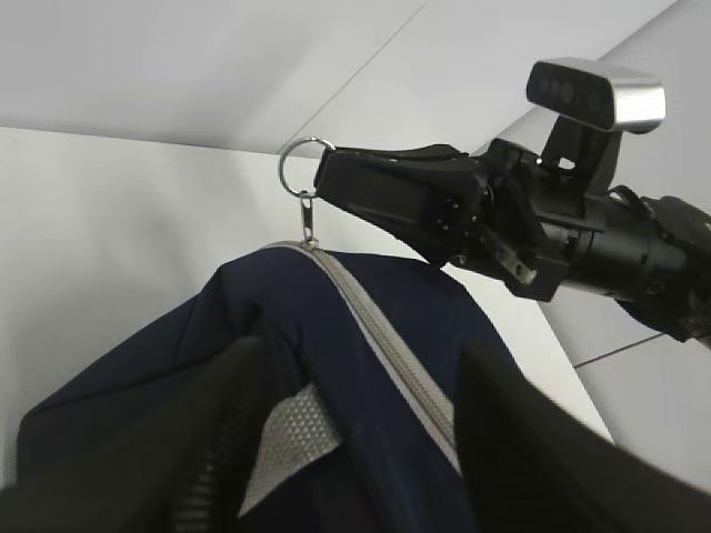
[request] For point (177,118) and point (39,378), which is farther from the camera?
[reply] Point (177,118), I'd say.
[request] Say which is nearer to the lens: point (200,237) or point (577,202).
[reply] Going with point (577,202).
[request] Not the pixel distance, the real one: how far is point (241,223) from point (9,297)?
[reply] Around 7.9 in.
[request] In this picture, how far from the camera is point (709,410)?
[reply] I'd say 25.2 in.
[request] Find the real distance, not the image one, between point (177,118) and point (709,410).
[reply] About 26.0 in.
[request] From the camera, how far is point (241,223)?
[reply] Close to 19.2 in.
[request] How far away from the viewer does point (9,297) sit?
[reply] I'd say 12.6 in.
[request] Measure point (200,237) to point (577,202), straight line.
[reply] That's roughly 11.9 in.
